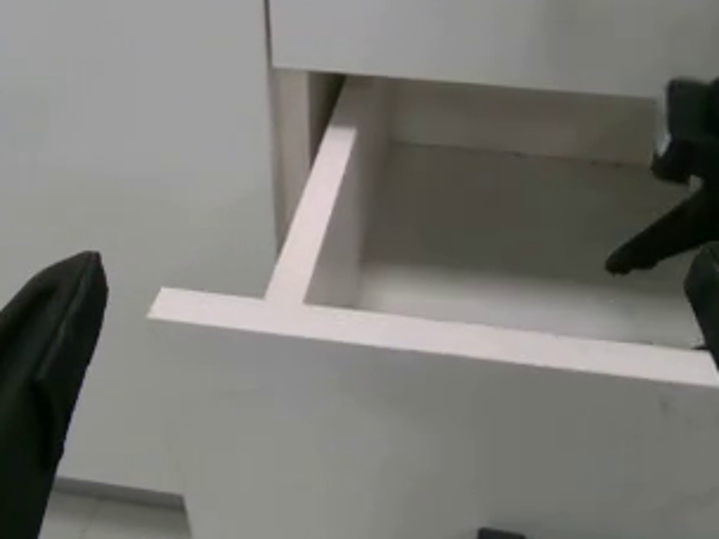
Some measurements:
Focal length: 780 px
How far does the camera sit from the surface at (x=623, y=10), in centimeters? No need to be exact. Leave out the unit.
40
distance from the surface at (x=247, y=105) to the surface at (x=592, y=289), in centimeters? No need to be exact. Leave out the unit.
28
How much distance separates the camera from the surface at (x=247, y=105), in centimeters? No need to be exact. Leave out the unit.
45
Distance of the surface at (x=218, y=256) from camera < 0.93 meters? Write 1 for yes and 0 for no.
1
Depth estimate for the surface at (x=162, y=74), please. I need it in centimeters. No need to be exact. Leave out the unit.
45
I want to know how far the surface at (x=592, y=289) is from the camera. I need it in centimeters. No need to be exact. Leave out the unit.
56
